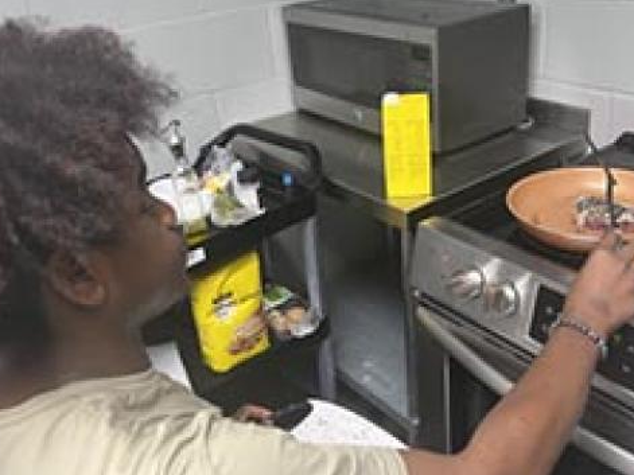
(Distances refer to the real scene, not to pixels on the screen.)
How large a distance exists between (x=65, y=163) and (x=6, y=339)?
0.19m

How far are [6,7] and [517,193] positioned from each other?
85 cm

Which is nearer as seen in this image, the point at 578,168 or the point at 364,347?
the point at 578,168

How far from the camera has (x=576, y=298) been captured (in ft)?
2.66

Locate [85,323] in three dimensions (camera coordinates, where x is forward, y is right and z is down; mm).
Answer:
(677, -199, 74)

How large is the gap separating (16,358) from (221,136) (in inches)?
32.4

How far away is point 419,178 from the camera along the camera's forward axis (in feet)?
3.95

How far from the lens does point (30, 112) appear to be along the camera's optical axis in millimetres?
594

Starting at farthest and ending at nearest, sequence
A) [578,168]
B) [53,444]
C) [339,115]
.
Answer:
[339,115] → [578,168] → [53,444]

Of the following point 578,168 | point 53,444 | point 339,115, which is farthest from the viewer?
point 339,115

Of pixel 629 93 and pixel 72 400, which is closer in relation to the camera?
pixel 72 400

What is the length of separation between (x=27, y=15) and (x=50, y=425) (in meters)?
0.85

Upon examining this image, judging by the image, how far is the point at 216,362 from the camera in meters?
1.26

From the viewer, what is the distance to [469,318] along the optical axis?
39.2 inches

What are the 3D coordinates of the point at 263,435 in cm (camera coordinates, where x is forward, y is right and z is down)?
(63, -4, 16)

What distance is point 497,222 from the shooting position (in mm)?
1097

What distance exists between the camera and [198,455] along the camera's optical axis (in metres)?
0.60

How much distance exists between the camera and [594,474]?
0.92m

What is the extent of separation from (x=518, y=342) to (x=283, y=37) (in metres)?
0.91

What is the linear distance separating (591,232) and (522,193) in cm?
16

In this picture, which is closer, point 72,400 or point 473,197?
point 72,400

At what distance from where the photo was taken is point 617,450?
826 mm

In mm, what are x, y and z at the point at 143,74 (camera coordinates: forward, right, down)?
(721, -158, -149)
